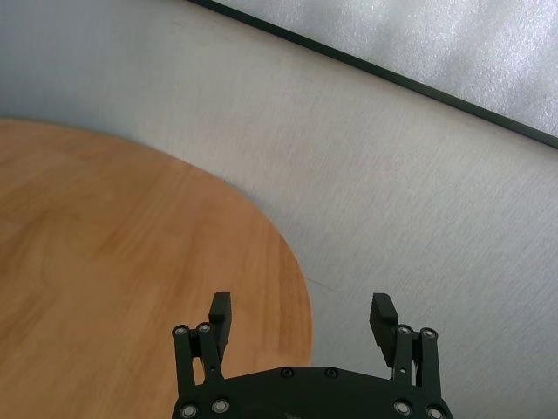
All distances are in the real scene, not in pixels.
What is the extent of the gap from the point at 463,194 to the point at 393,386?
468 millimetres

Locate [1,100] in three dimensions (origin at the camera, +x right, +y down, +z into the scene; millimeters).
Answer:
(-527, -210, 647)

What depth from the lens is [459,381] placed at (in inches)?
24.99

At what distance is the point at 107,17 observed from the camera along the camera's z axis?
21.00 inches

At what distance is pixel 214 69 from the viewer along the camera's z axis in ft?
1.716

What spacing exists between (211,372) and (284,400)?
32mm

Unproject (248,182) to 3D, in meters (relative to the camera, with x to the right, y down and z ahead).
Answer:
(-0.051, -0.048, 0.583)

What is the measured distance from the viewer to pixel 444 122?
18.45 inches

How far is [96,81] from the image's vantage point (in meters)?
0.582

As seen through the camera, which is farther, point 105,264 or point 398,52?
point 398,52

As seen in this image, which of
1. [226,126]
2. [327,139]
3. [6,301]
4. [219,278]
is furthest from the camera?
[226,126]

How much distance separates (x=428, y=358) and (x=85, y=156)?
0.523m

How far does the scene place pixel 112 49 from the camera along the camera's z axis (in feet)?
1.810

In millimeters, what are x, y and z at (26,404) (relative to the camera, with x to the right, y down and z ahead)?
(-161, 123, 217)

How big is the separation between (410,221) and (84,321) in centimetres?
45.4

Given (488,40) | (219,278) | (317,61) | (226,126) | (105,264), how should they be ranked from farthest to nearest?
(226,126) > (317,61) > (488,40) > (219,278) > (105,264)

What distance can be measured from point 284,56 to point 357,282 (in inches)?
15.26

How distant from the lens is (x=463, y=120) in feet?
1.512

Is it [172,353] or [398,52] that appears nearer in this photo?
[172,353]

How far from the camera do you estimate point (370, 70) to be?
442mm

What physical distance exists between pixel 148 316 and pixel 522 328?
1.922ft

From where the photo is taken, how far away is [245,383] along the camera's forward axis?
4.19 inches

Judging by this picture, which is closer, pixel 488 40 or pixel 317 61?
pixel 488 40
